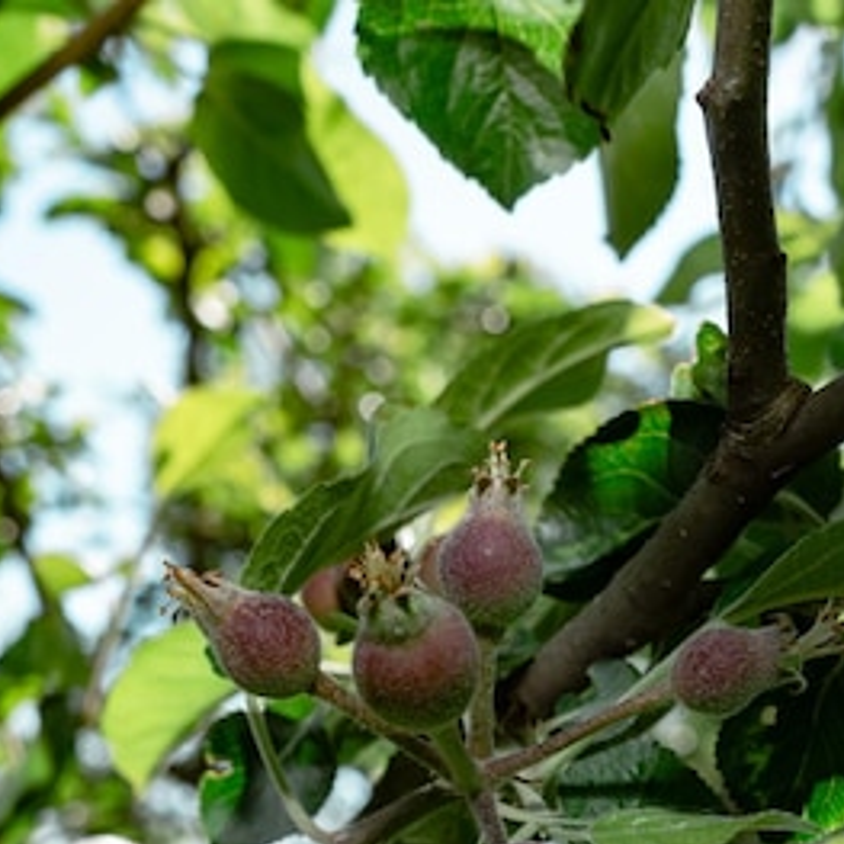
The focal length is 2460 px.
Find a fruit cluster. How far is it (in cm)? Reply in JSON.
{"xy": [457, 681], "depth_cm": 31.5}
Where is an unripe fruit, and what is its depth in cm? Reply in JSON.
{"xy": [492, 550], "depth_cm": 33.4}
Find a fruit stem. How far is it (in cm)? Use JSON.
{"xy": [579, 733], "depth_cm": 32.8}
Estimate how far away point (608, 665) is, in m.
0.359
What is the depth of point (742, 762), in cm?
37.3
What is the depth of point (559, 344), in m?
0.412
